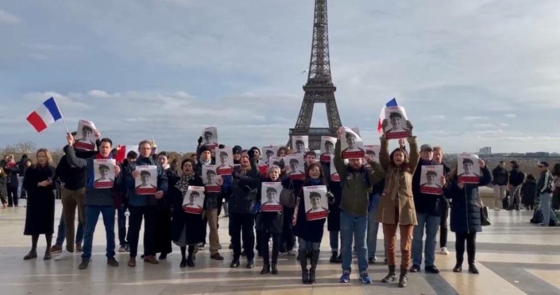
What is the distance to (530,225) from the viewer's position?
13062 mm

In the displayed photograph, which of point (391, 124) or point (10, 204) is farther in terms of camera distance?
point (10, 204)

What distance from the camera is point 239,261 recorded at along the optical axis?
8000mm

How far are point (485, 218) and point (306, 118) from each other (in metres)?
46.7

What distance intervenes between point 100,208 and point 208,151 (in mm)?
1936

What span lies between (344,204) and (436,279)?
5.50ft

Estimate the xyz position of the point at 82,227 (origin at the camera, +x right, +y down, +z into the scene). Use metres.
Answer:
(-3.62, 1.47, 9.07)

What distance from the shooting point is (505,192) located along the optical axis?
1808cm

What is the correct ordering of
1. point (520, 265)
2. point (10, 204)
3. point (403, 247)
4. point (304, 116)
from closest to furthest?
point (403, 247), point (520, 265), point (10, 204), point (304, 116)

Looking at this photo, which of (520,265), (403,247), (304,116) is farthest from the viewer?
(304,116)

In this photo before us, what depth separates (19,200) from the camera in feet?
64.0

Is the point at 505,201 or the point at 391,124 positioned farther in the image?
the point at 505,201

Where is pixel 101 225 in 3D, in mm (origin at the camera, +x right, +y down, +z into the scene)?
(-4478, 1961, 12414)

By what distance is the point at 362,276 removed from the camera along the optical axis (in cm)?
664

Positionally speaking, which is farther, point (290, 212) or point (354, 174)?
point (290, 212)

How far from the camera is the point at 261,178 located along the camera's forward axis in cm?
755

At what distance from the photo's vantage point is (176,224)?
7.69 m

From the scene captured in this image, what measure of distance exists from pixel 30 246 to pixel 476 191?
7.99 metres

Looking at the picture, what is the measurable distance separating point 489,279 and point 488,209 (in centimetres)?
1232

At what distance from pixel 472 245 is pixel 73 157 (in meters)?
6.23

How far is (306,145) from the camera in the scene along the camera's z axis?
33.5 ft

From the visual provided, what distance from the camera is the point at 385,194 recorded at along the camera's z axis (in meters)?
6.70

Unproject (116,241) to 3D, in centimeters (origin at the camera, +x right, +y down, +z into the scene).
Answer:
(-337, 195, 1019)
